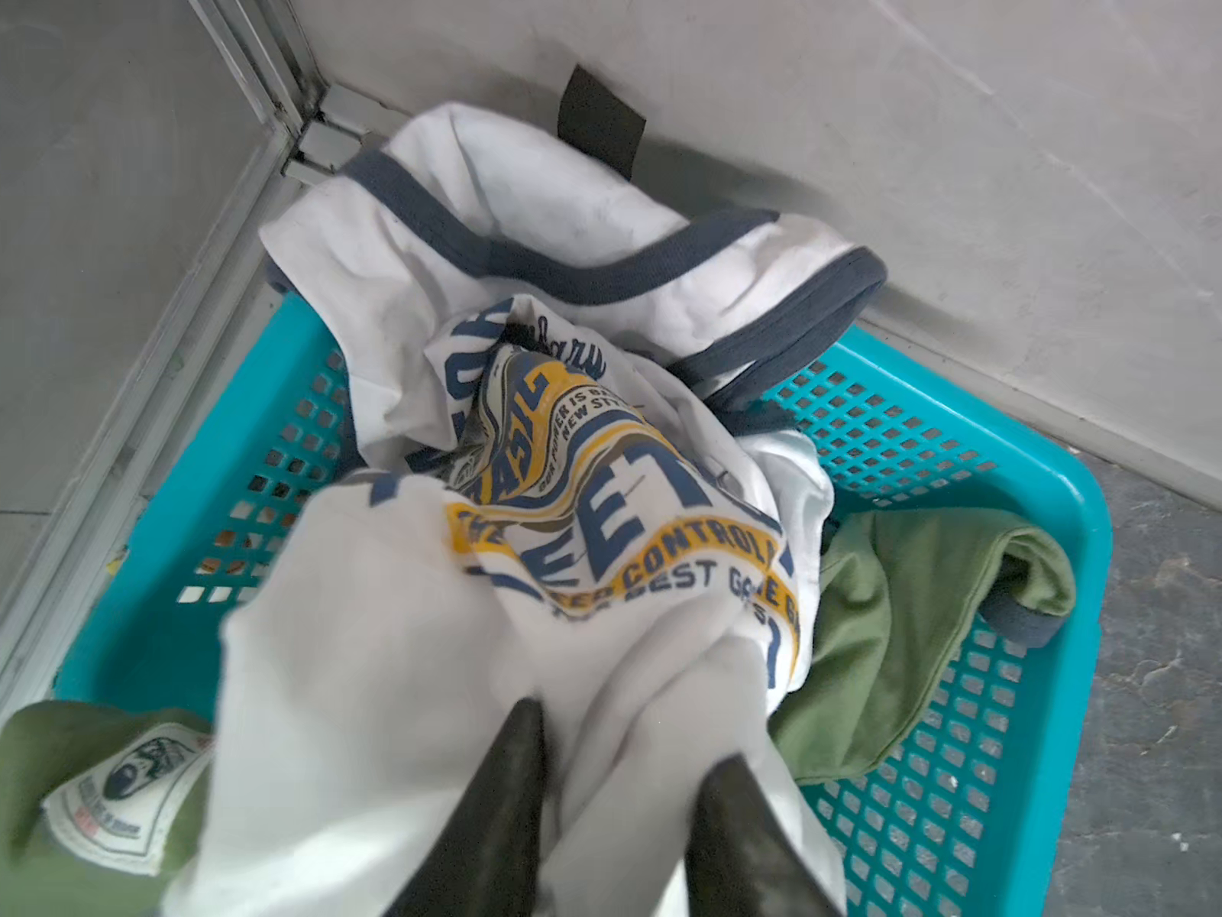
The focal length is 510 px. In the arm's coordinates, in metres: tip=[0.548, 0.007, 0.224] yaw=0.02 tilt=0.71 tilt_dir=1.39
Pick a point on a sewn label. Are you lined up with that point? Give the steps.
Sewn label: pixel (110, 813)
Where the gripper would land if it went straight down: (605, 738)
Offset right in the image: about -0.126 m
Offset up in the image: about -0.031 m
Image right, in the arm's axes = (cos(yaw), sin(yaw)) = (cos(0.02), sin(0.02)) = (1.000, 0.020)
Image up, in the arm's axes = (-sin(yaw), cos(yaw)) = (-0.020, 1.000)
Move = offset right * image right + offset up * image up = -0.126 * (1.000, 0.020) + (-0.031) * (-0.020, 1.000) = (-0.125, -0.034) m
Goal = tip + move = (0.548, 0.007) + (-0.125, -0.034) = (0.423, -0.027) m
Length of the move = sqrt((-0.125)^2 + (-0.034)^2) = 0.130 m
Lined up (within 0.02 m)? 0.130 >= 0.02, so no
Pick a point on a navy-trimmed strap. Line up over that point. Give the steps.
Navy-trimmed strap: pixel (482, 256)
Where the gripper would land if it went straight down: (605, 738)
Offset right in the image: about -0.035 m
Offset up in the image: about 0.153 m
Image right, in the arm's axes = (cos(yaw), sin(yaw)) = (cos(0.02), sin(0.02)) = (1.000, 0.020)
Image up, in the arm's axes = (-sin(yaw), cos(yaw)) = (-0.020, 1.000)
Move = offset right * image right + offset up * image up = -0.035 * (1.000, 0.020) + 0.153 * (-0.020, 1.000) = (-0.038, 0.152) m
Goal = tip + move = (0.548, 0.007) + (-0.038, 0.152) = (0.510, 0.159) m
Length of the move = sqrt((-0.038)^2 + 0.152^2) = 0.157 m
Lined up before moving (within 0.02 m)? 0.157 >= 0.02, so no
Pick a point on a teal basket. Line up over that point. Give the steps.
Teal basket: pixel (945, 829)
Where the gripper would land if it went straight down: (605, 738)
Offset right in the image: about 0.172 m
Offset up in the image: about -0.077 m
Image right, in the arm's axes = (cos(yaw), sin(yaw)) = (cos(0.02), sin(0.02)) = (1.000, 0.020)
Image up, in the arm's axes = (-sin(yaw), cos(yaw)) = (-0.020, 1.000)
Move = offset right * image right + offset up * image up = 0.172 * (1.000, 0.020) + (-0.077) * (-0.020, 1.000) = (0.174, -0.074) m
Goal = tip + move = (0.548, 0.007) + (0.174, -0.074) = (0.722, -0.067) m
Length of the move = sqrt(0.174^2 + (-0.074)^2) = 0.189 m
Lined up before moving (within 0.02 m)? 0.189 >= 0.02, so no
